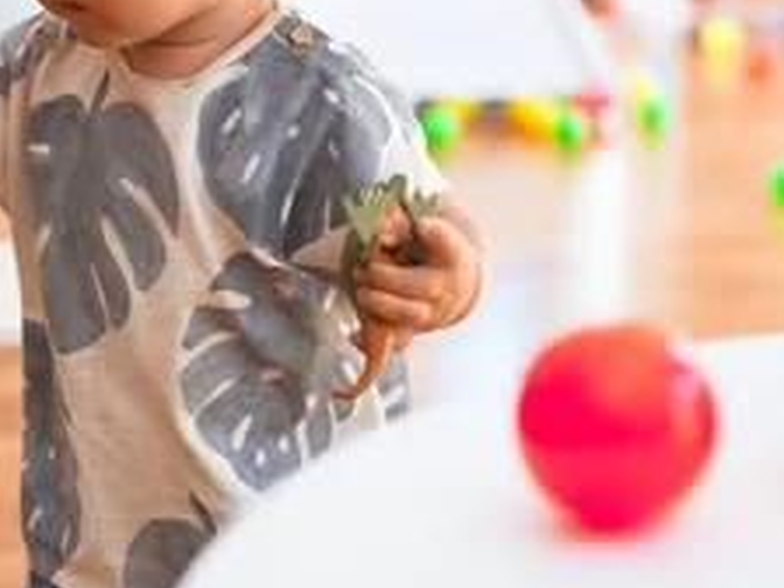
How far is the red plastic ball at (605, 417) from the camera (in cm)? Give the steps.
Edge pixels: (619, 321), (619, 536)
Physical span ≈ 6.3 cm
Apparent span = 536 - 321 = 215 px
Focal length ≈ 2100 px
Distance from the camera = focal length * physical span / apparent span = 2100 * 6.3 / 215 = 61.5 cm
